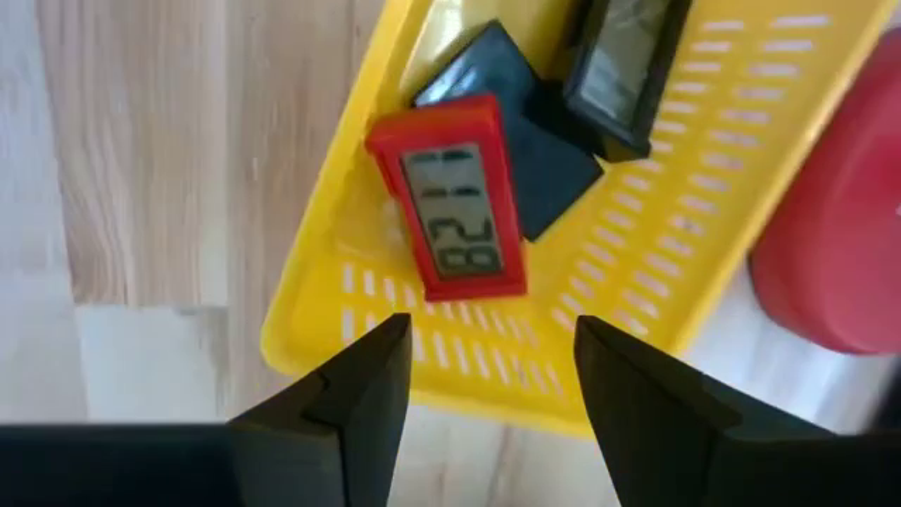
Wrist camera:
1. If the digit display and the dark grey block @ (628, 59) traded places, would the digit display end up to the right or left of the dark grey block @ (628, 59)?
Right
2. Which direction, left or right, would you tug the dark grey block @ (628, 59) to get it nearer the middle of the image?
Left
